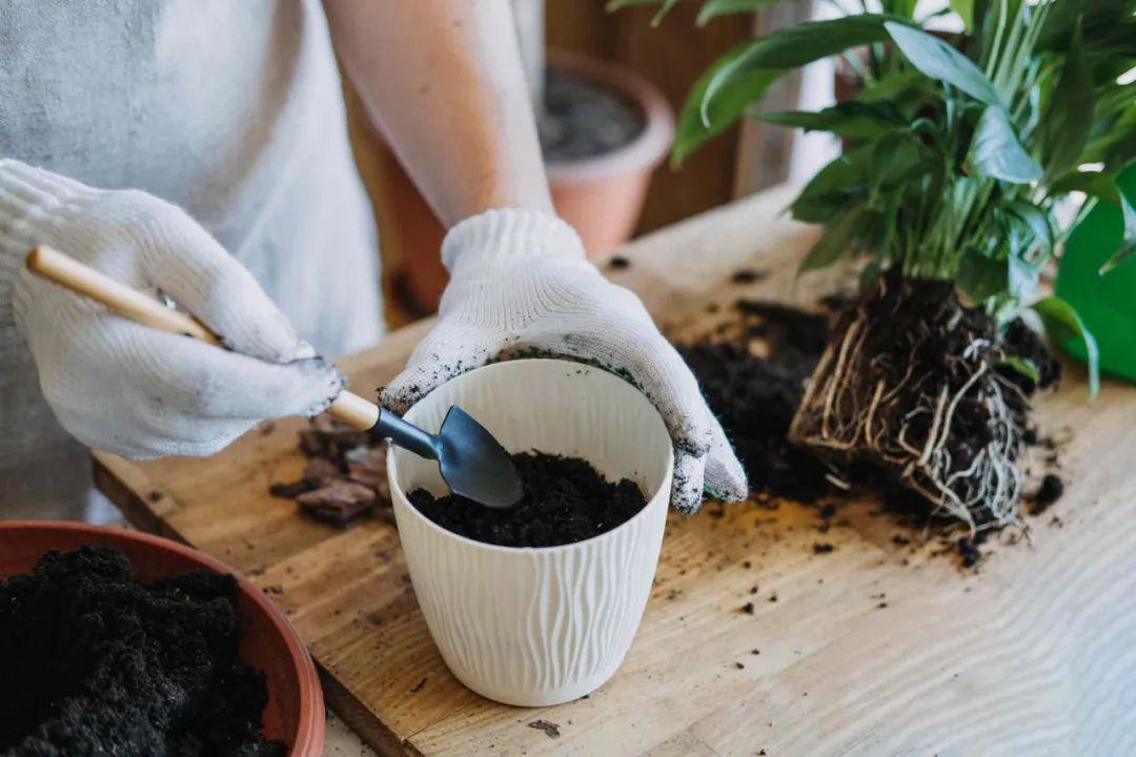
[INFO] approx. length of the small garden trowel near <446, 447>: 9.1 in
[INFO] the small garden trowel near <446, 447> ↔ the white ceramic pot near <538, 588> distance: 3.4 in
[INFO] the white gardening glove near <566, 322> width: 4.3 in
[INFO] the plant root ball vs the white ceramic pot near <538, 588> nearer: the white ceramic pot
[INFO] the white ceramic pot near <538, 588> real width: 5.7 in
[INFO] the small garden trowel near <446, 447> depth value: 30.1 in
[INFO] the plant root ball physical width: 5.2 in
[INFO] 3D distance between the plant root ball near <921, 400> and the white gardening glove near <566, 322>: 7.5 in
